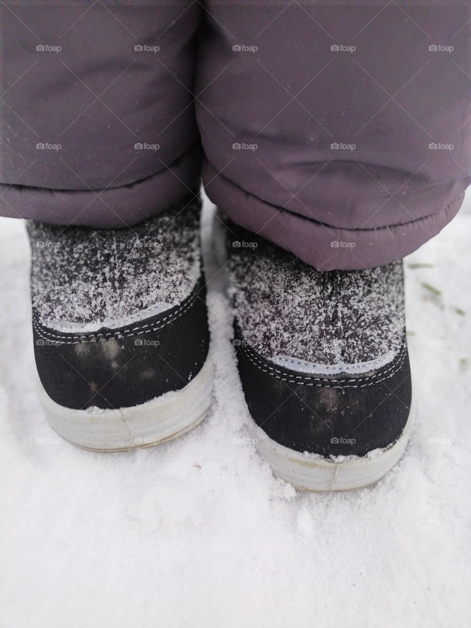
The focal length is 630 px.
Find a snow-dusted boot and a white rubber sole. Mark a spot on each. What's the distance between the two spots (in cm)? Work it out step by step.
Snow-dusted boot: pixel (322, 364), depth: about 28.0 cm
White rubber sole: pixel (134, 418), depth: about 28.8 cm
Gap across the image: about 8.9 cm
Depth gap = 28.8 - 28.0 = 0.8 cm
Total distance = sqrt(gap across the image^2 + depth gap^2) = sqrt(8.9^2 + 0.8^2) = 8.9 cm
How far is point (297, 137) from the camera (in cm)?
25.1
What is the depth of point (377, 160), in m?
0.248
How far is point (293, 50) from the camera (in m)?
0.235
